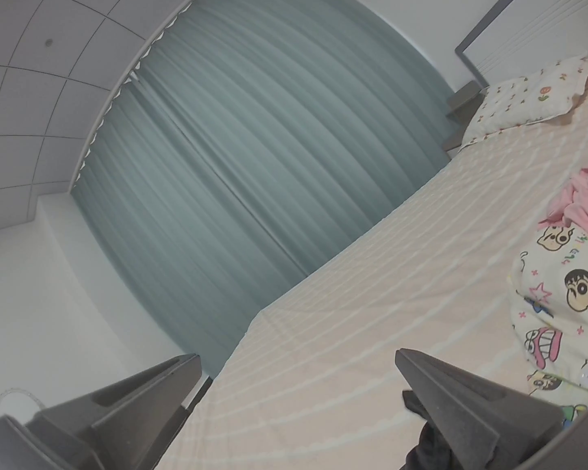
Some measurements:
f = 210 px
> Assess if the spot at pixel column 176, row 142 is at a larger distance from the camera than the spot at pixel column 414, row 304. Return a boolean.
true
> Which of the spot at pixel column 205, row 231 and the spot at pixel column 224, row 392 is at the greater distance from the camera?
the spot at pixel column 205, row 231
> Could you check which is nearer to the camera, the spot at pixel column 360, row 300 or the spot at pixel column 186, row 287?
the spot at pixel column 360, row 300
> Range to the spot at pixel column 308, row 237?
1.51 meters
